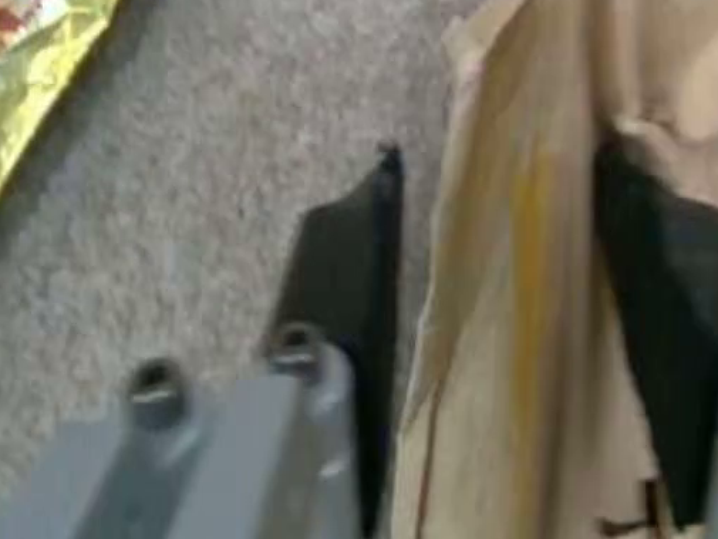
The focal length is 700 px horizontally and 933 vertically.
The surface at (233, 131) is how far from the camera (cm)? 17.4 cm.
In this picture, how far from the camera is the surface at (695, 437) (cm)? 9.1 cm.
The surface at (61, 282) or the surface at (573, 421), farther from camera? The surface at (61, 282).
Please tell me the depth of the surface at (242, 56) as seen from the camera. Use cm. 17.5 cm.
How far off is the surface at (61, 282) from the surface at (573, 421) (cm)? 12.2 cm.
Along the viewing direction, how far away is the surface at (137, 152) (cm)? 17.6 cm.
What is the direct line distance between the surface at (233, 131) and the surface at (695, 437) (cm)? 12.1 cm.
